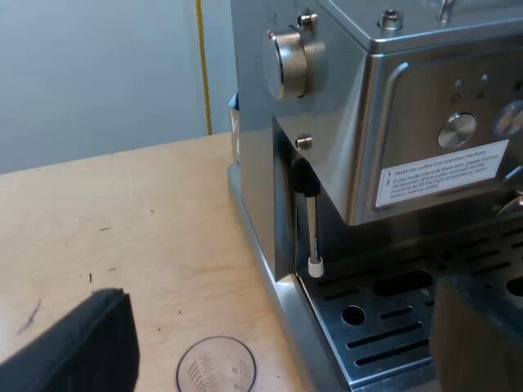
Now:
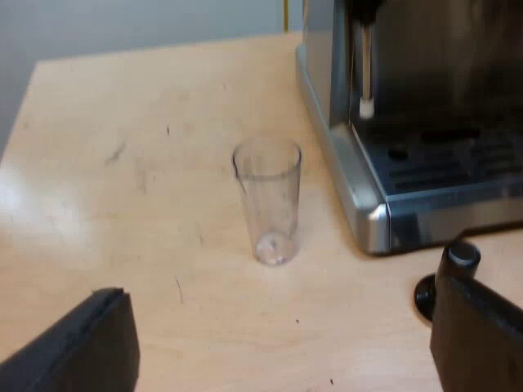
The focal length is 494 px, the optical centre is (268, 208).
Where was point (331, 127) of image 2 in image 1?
[277, 280]
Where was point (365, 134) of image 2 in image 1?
[315, 288]
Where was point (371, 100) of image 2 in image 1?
[319, 261]
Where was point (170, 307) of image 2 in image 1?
out of view
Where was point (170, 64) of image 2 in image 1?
[86, 182]
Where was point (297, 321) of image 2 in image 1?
out of view
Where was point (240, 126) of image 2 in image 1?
[174, 263]
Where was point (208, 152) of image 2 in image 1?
[140, 303]
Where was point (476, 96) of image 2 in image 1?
[423, 233]
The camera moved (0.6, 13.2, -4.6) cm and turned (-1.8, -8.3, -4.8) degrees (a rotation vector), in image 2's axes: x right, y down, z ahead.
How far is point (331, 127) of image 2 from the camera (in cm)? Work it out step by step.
In image 1: (277, 280)
Lens distortion: small
Corrected for the turn = (277, 280) rotated by (1.8, 8.3, 4.8) degrees = (344, 269)
Shift in y = 269 - 127 = 142 px
Pixels from centre = 269 - 208 = 61 px
Depth = (focal length * move down - pixels from centre * move ahead) / shift = (494 * 13.2 - 61 * (-4.6)) / 142 = (6520.8 - (-280.6)) / 142 = 6801.4 / 142 = 47.9 cm
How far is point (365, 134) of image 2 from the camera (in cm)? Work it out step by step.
In image 1: (315, 288)
Lens distortion: small
Corrected for the turn = (315, 288) rotated by (1.8, 8.3, 4.8) degrees = (382, 281)
Shift in y = 281 - 134 = 147 px
Pixels from centre = 281 - 208 = 73 px
Depth = (focal length * move down - pixels from centre * move ahead) / shift = (494 * 13.2 - 73 * (-4.6)) / 147 = (6520.8 - (-335.8)) / 147 = 6856.6 / 147 = 46.6 cm
